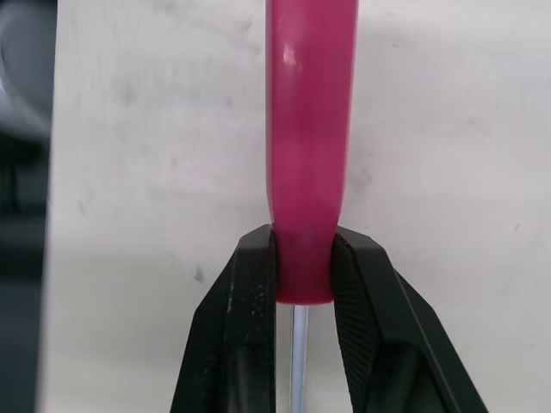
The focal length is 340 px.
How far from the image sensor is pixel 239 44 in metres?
0.134

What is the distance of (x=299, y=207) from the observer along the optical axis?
0.272 ft

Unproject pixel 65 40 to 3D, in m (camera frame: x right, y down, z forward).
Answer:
(-0.090, -0.073, 0.142)

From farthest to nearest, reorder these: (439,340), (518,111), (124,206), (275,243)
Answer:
(124,206), (518,111), (275,243), (439,340)

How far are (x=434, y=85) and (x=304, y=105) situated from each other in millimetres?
77

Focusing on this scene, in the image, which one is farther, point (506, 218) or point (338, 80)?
point (506, 218)

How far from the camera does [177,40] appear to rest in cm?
13.7

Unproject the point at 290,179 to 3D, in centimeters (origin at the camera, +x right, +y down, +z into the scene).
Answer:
(0.3, -0.7, 8.2)

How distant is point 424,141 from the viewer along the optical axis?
128 millimetres

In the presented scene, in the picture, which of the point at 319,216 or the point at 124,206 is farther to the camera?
the point at 124,206

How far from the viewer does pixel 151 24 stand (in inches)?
5.42

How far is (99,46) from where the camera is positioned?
0.141 m

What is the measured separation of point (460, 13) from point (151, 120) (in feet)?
0.419

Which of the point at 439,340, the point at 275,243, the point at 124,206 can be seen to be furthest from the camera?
the point at 124,206

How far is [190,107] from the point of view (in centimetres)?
13.9

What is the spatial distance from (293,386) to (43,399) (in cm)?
12.1

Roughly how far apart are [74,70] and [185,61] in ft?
0.164

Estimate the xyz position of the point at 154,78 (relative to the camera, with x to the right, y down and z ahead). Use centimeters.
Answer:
(-5.1, -5.4, 14.0)

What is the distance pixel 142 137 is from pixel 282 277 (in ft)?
0.305

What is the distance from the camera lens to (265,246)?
0.077 m

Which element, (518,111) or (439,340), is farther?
(518,111)

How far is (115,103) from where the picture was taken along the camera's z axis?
14.3 centimetres

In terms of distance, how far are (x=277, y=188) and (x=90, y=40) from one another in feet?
0.387
